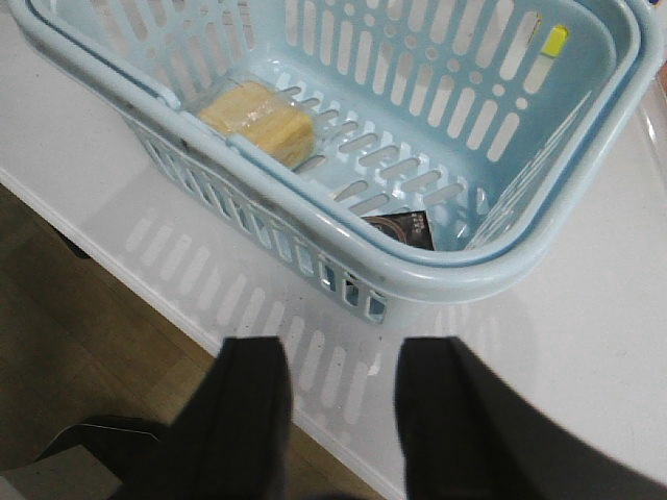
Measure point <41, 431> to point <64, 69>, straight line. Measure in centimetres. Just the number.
106.2

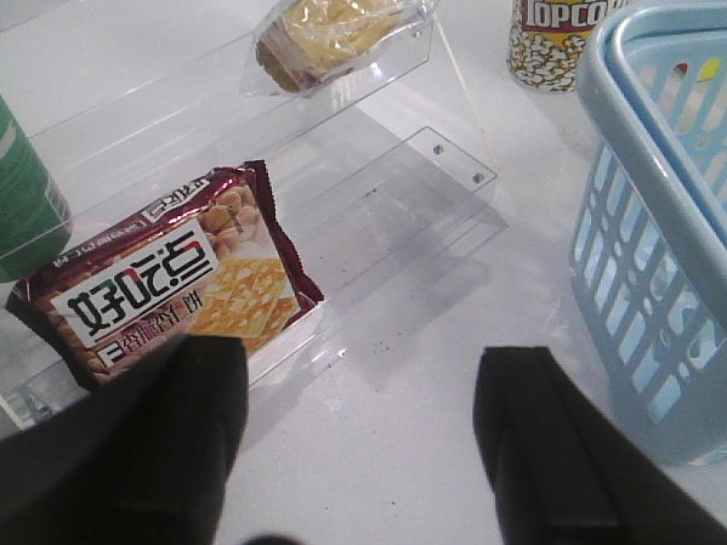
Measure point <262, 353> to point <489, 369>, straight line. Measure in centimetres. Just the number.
31.7

